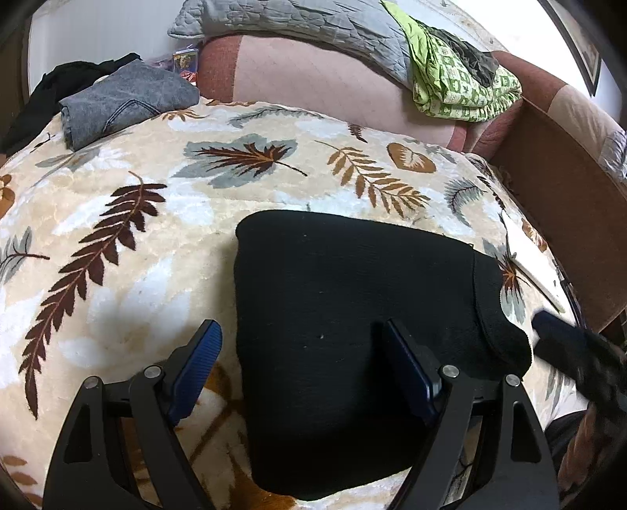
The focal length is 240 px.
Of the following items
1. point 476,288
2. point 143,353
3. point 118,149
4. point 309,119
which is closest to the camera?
point 143,353

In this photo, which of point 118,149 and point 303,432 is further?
point 118,149

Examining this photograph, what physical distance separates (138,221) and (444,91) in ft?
2.11

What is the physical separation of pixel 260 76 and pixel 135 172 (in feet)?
1.25

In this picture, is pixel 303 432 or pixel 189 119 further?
pixel 189 119

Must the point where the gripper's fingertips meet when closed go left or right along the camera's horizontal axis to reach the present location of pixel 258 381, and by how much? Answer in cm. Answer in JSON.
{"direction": "left", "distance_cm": 1.9}

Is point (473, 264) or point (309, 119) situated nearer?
point (473, 264)

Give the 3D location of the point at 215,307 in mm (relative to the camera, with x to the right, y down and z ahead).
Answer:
(-55, 33, 147)

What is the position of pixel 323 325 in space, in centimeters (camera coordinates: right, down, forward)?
(1.0, 3.2, 11.0)

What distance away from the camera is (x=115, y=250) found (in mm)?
148

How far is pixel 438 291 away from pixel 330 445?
0.369 ft

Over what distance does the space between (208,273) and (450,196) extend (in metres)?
0.40

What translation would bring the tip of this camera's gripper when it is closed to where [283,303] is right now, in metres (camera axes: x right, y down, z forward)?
(-0.008, -0.013, -0.020)

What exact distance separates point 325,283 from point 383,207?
0.18 meters

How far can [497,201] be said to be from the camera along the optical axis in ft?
1.39

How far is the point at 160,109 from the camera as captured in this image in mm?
293

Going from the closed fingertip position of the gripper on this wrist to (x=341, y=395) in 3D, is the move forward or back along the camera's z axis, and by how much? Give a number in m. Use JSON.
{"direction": "back", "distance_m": 0.035}

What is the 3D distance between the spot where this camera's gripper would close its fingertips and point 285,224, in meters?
0.05

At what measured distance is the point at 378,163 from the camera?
34.5 cm

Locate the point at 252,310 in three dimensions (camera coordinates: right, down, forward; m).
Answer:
(-0.023, 0.026, 0.111)

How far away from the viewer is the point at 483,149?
60.5 cm

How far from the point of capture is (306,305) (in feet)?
0.37

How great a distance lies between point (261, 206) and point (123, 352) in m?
0.16

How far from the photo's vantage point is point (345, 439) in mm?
85

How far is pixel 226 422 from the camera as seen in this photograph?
0.10 meters

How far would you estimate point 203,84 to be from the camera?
416mm

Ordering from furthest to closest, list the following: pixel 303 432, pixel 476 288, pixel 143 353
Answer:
1. pixel 476 288
2. pixel 143 353
3. pixel 303 432
